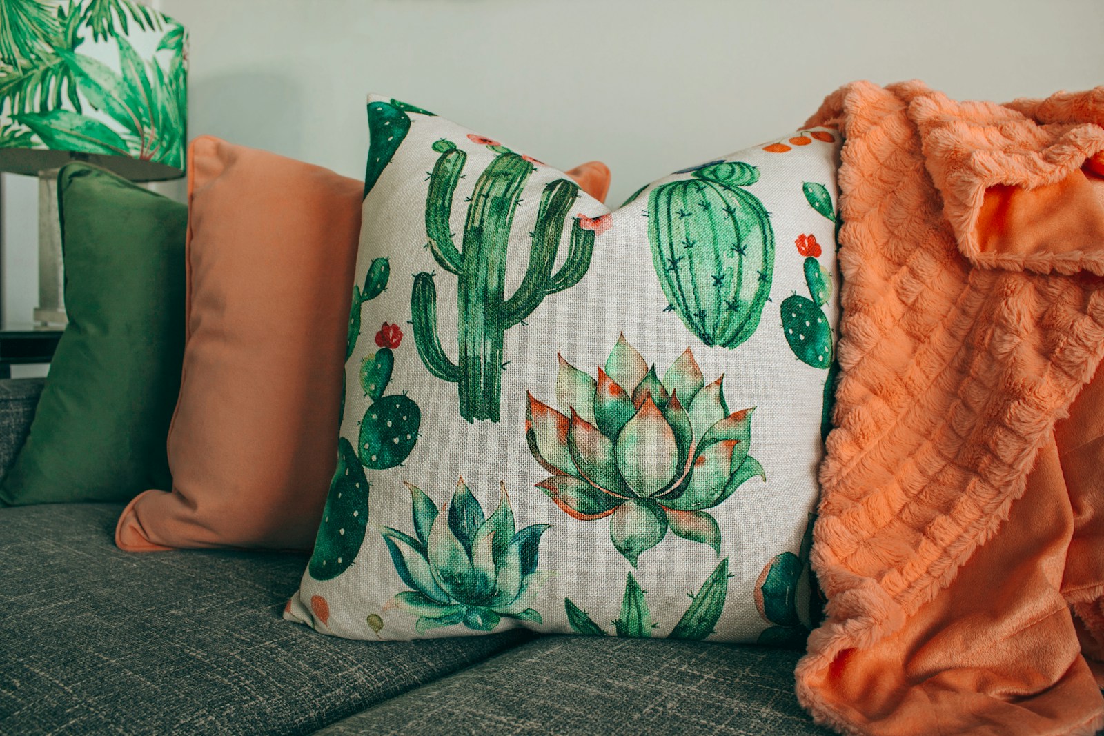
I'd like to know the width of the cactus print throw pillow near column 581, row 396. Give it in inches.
Around 21.0 inches, I'd say.
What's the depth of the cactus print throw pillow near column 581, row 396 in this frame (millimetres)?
Roughly 717 millimetres.
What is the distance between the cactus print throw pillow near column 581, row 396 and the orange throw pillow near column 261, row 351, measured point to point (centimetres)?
My estimate is 35.8 centimetres.
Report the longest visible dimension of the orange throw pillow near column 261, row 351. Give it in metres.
Maybe 0.385 metres.
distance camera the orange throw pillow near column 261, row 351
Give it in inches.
Estimated at 35.5 inches.
